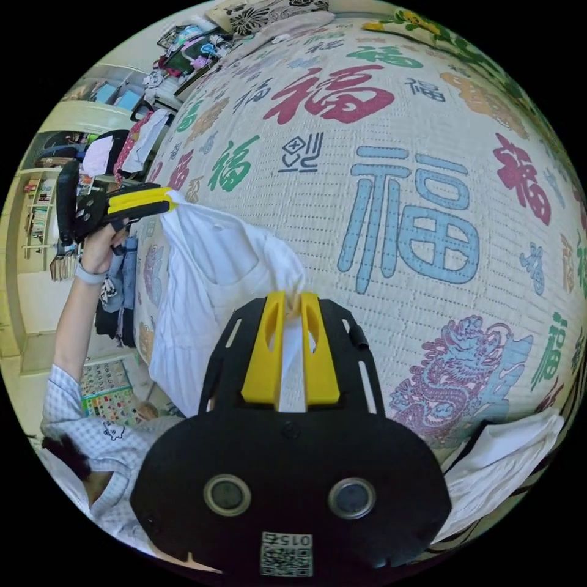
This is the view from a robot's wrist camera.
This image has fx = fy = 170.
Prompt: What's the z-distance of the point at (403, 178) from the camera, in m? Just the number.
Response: 0.117

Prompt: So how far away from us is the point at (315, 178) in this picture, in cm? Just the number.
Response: 15.5

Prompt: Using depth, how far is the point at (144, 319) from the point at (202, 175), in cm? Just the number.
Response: 48.0

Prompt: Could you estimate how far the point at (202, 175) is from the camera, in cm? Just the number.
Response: 24.8

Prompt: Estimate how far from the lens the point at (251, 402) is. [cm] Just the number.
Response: 5.8

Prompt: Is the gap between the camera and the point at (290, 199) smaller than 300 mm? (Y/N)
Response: Y.

